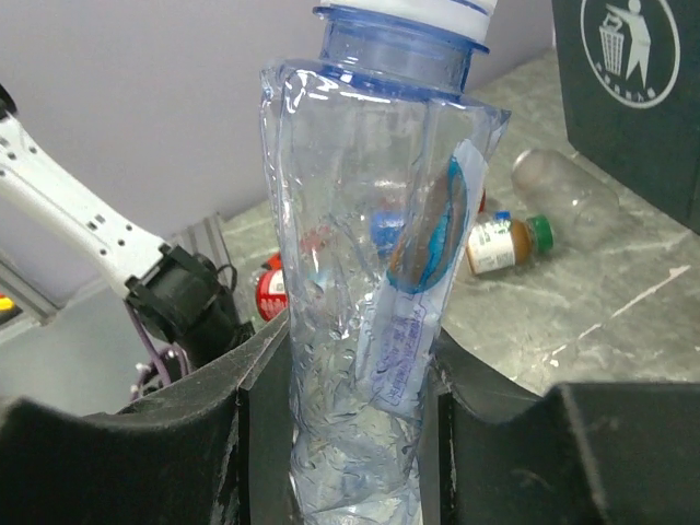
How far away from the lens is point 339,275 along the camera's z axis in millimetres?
100

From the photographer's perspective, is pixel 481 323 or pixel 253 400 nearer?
pixel 253 400

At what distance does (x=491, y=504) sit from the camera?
0.181 ft

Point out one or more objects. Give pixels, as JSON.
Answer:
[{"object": "clear bottle", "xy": [363, 219]}]

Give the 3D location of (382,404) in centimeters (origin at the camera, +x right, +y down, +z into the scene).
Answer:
(0.8, 3.3, 11.0)

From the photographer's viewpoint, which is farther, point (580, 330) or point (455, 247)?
point (580, 330)

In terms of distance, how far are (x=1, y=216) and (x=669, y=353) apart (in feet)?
2.72

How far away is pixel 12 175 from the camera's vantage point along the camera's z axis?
17.42 inches

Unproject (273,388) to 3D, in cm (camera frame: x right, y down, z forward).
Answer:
(-1.6, 2.7, 10.4)

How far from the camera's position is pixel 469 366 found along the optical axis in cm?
9.3

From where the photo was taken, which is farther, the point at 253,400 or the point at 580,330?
the point at 580,330

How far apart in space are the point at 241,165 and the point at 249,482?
73.6cm

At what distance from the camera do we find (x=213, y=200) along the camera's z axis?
2.602 feet

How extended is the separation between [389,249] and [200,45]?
2.191 ft

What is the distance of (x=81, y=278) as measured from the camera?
77.9cm

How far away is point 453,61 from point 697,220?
1.650ft

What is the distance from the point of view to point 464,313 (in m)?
0.51

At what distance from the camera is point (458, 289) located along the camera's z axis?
21.17 inches
